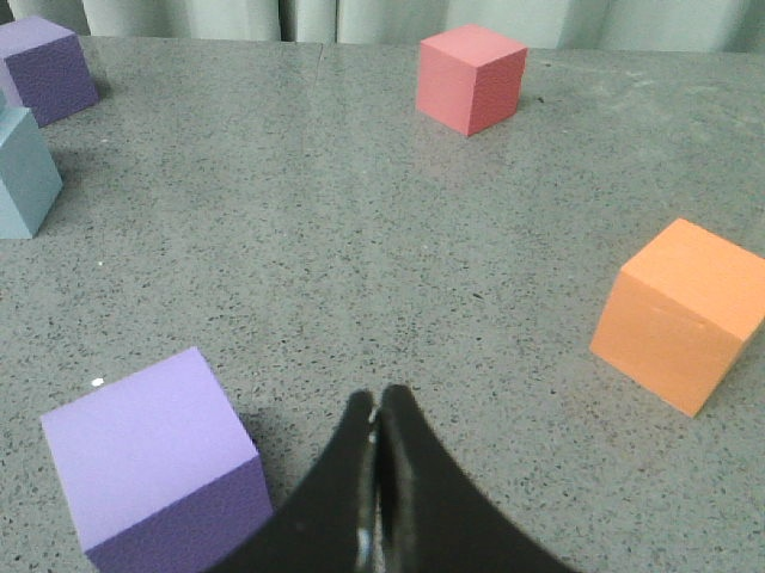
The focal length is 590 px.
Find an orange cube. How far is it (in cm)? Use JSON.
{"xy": [683, 315], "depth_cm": 27.0}
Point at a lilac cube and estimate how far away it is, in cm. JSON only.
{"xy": [161, 460], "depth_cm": 20.9}
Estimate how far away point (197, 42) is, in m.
0.601
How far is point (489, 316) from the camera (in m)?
0.341
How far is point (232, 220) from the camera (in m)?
0.399
